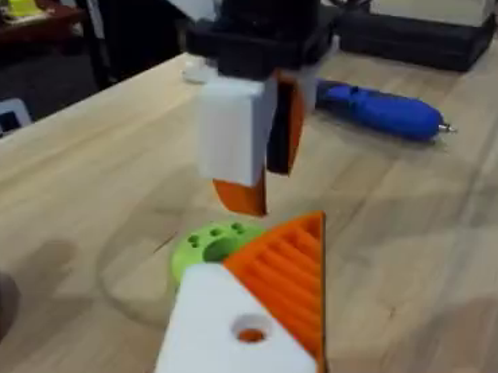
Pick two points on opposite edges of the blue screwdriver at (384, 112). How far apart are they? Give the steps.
Physical size: about 4.5 cm
Opposite edges: (380, 131), (388, 95)
Size in the image = sqrt((388 - 380)^2 + (131 - 95)^2) = 37 px
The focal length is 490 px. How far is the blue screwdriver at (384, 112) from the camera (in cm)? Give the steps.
Distance = focal length * physical size / size in the image = 490 * 4.5 / 37 = 59.6 cm
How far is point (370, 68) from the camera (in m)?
0.795
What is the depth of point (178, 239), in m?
0.451
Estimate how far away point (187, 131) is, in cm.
62.3
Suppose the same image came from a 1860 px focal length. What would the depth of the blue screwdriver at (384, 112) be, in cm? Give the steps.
Distance = focal length * physical size / size in the image = 1860 * 4.5 / 37 = 226.2 cm
